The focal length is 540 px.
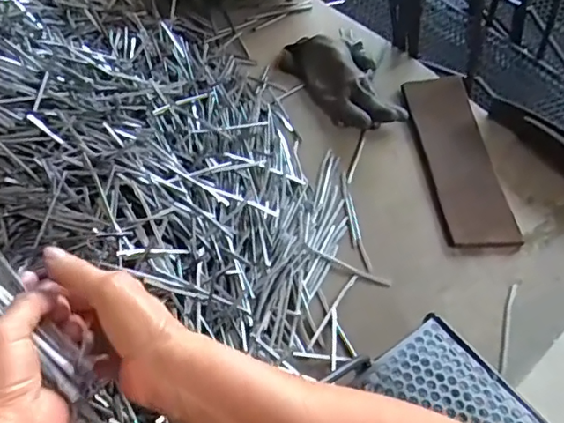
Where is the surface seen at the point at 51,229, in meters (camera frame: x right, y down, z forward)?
(-0.237, 0.019, 0.559)

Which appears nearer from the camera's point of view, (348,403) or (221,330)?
(348,403)

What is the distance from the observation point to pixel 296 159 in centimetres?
69.1

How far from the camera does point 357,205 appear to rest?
664mm

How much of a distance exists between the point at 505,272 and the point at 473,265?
36 millimetres

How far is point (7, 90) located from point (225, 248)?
307 millimetres

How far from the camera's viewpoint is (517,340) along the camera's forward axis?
573mm

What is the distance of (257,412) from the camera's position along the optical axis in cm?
32.4

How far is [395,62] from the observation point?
772 mm

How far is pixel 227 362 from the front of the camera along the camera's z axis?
1.116 feet

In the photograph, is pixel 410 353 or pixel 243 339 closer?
pixel 410 353

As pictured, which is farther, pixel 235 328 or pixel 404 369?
pixel 235 328

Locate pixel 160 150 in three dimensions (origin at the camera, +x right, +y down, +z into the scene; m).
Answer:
(-0.139, -0.070, 0.622)

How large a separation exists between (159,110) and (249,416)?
0.415 meters

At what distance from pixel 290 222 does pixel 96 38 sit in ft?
1.177

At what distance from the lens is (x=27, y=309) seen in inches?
14.05

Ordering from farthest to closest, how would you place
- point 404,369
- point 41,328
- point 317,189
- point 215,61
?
point 215,61
point 317,189
point 404,369
point 41,328

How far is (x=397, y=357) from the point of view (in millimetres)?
494

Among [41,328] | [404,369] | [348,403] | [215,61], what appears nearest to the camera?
[348,403]

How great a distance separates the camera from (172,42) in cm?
73.0

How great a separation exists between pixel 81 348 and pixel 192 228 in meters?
0.222

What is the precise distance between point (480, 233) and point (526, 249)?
0.054m

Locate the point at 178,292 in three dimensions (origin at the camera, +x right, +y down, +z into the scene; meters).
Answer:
(-0.103, 0.080, 0.541)
